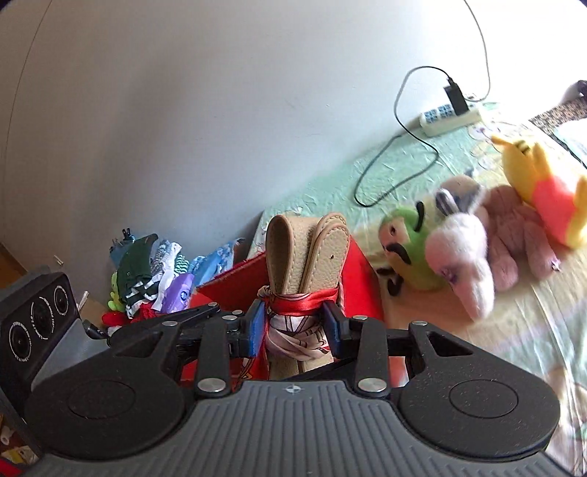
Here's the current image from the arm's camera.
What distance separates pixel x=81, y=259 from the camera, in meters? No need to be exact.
Along the camera's viewing axis, pixel x=81, y=259 is 1.25 m out.

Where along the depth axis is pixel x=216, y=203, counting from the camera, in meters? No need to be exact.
The distance from the camera to pixel x=216, y=203 is 0.89 m.

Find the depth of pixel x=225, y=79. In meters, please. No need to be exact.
The camera depth at pixel x=225, y=79 is 0.62 m.

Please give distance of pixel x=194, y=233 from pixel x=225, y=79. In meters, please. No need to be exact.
Pixel x=194, y=233 and pixel x=225, y=79 are 0.58 m apart.

